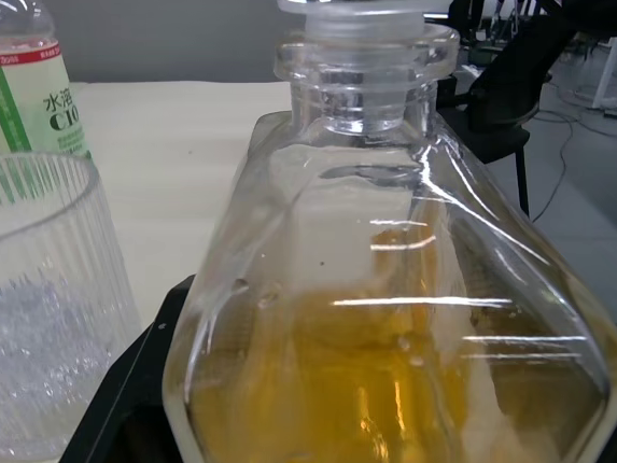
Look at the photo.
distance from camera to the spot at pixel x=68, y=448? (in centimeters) The spot at pixel x=68, y=448 sits about 6.1 cm away.
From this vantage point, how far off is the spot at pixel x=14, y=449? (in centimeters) The camera is 15.2 cm from the spot at pixel x=14, y=449.
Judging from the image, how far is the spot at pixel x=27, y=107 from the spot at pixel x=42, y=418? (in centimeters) 22.8 cm
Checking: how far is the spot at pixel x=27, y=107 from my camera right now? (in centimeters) Approximately 28.9 cm.
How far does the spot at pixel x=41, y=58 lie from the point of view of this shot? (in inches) Its depth is about 11.3 in.
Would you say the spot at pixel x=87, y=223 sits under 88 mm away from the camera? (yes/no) No
